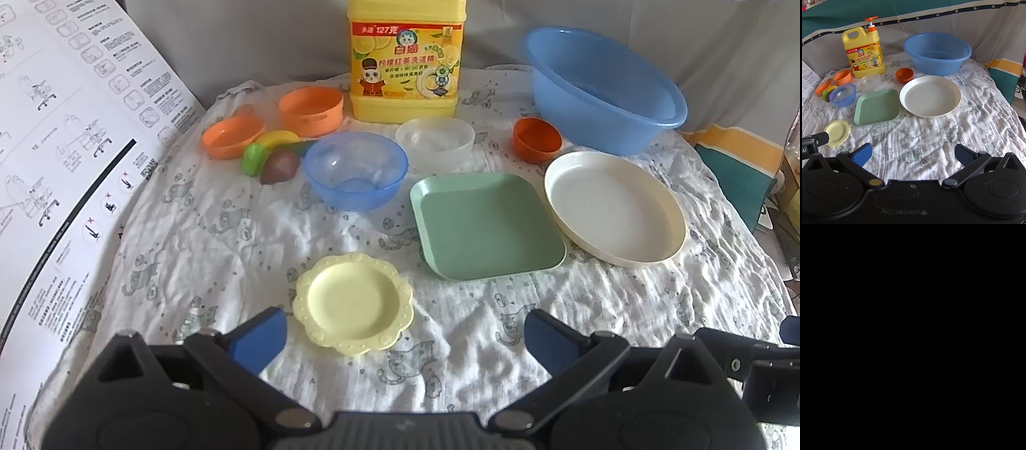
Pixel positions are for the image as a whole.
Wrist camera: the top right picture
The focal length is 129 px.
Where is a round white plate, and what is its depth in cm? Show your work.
Position in the image: (930, 96)
Edges: (899, 97), (961, 97)
Span in pixels = 961 - 899 = 62 px
Actual span ≈ 19.2 cm
Depth = focal length × actual span / span in pixels = 129 × 19.2 / 62 = 39.9 cm
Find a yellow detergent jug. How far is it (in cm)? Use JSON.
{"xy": [864, 51], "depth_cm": 44.0}
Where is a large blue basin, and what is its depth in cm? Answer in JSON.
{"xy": [936, 53], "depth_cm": 57.9}
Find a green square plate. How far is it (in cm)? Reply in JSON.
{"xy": [877, 106], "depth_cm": 39.8}
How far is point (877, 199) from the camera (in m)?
0.04
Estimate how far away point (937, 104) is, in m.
0.38
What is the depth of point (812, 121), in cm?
39.2
